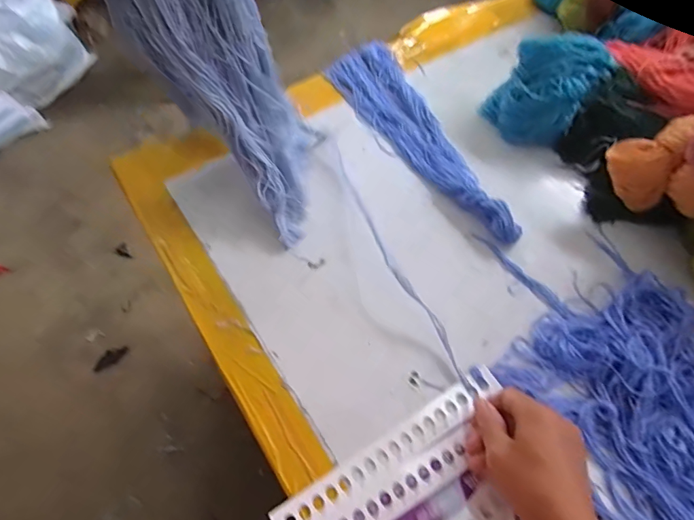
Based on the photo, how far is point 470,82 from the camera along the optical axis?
0.701 m

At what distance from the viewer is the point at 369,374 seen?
0.444 m

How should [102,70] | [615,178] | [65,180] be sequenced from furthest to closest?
[102,70]
[65,180]
[615,178]

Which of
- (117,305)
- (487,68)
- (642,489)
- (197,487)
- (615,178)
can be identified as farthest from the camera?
(117,305)

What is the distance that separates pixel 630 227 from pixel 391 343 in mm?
334

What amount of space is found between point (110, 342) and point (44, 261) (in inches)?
13.95

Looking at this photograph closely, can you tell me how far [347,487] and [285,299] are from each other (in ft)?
0.672

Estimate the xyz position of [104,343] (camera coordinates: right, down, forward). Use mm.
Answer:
(-673, 233, 1217)

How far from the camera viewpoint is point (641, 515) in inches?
14.34

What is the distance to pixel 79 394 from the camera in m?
1.160

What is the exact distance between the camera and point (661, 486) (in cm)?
37.0

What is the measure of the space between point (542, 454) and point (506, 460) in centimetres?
2.7

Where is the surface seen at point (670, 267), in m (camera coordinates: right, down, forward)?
(0.358, 0.009, 0.484)

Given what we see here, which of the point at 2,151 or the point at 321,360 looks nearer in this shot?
the point at 321,360

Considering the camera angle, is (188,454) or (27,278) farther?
(27,278)

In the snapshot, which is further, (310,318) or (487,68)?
(487,68)

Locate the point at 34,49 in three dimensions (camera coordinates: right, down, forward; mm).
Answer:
(-1156, -780, 1646)

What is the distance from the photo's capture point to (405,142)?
2.034ft

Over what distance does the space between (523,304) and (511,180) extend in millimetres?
201

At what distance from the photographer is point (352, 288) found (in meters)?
0.497

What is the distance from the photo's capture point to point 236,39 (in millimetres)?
436

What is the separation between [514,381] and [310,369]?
20.3 cm

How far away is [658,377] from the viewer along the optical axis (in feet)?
1.322
